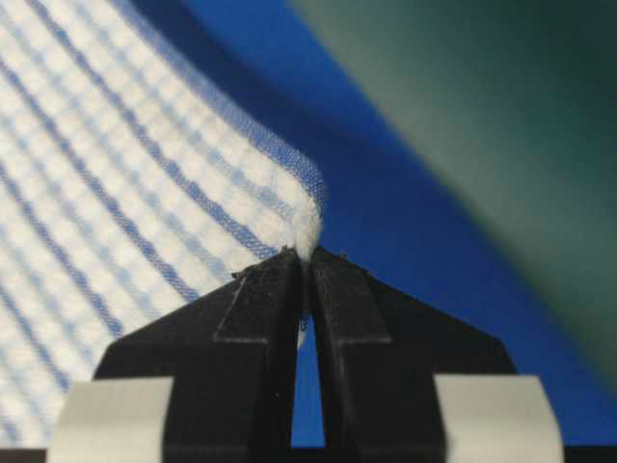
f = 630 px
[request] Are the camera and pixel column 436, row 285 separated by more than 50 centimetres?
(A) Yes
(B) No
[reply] B
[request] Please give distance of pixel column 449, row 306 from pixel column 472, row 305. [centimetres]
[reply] 0.8 centimetres
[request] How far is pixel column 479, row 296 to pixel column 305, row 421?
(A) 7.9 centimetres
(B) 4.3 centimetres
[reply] A
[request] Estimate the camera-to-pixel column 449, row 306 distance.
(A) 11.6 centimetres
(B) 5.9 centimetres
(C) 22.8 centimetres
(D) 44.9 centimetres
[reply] C
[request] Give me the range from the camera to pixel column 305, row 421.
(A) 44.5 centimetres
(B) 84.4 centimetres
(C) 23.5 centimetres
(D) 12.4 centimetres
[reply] C
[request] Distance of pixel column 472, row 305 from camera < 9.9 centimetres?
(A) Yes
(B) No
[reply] B
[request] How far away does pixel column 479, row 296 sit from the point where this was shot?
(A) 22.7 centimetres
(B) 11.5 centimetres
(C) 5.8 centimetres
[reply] A
